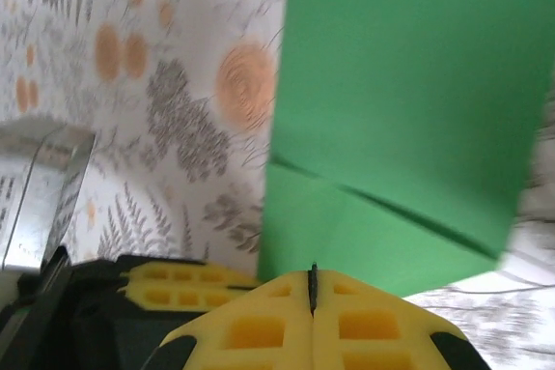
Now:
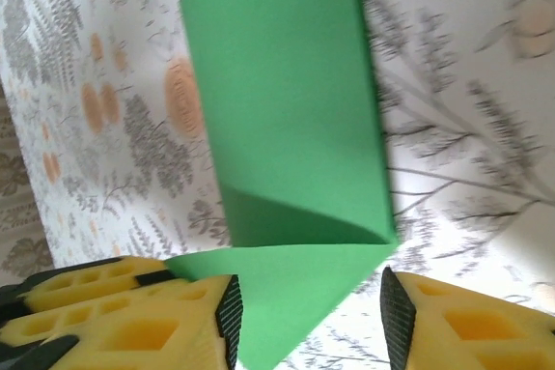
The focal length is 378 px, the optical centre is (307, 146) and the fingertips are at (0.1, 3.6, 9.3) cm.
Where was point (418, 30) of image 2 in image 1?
out of view
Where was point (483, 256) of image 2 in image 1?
out of view
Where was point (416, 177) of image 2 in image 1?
[530, 266]
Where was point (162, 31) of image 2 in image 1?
[240, 3]
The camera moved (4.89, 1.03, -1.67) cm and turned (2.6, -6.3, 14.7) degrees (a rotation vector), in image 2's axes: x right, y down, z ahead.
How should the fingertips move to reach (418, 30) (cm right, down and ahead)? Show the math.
Same point in image 1: out of view, so can't triangulate
Depth by eye ~ 10.3 cm
Right of the camera = (x - centre x) * depth / focal length = (418 - 307) * 10.3 / 378 = 3.0 cm
Down from the camera = (y - centre y) * depth / focal length = (30 - 146) * 10.3 / 378 = -3.2 cm
From the fingertips = (right, down, depth) - fingertips = (3.0, -3.2, 10.3) - (0.1, 3.6, 9.3) = (2.9, -6.8, 1.0) cm
Would closing now pinch that exact spot? no
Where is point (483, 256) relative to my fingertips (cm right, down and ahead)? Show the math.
Same point in image 1: out of view, so can't triangulate
Depth by eye ~ 10.5 cm
Right of the camera = (x - centre x) * depth / focal length = (483 - 307) * 10.5 / 378 = 4.9 cm
Down from the camera = (y - centre y) * depth / focal length = (256 - 146) * 10.5 / 378 = 3.1 cm
From the fingertips = (right, down, depth) - fingertips = (4.9, 3.1, 10.5) - (0.1, 3.6, 9.3) = (4.8, -0.5, 1.2) cm
Would closing now pinch that exact spot? maybe
